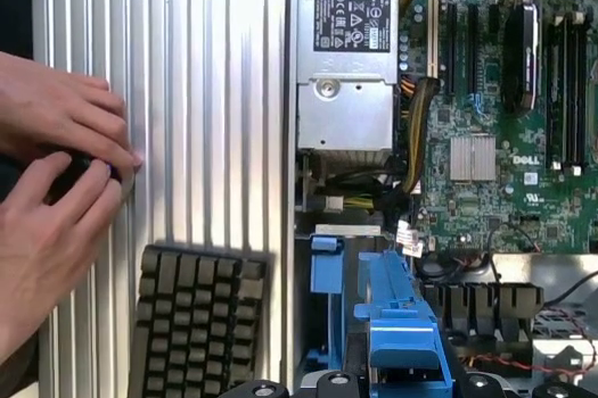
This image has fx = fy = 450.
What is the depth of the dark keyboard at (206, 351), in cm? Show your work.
Real size ≈ 12.1 cm
Edge pixels: (132, 343), (254, 357)
Size in the image = √((254 - 132)² + (357 - 343)²) = 123 px
Distance = focal length × real size / size in the image = 450 × 12.1 / 123 = 44.3 cm
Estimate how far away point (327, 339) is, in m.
0.363
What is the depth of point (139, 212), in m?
0.467
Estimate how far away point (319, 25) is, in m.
0.294
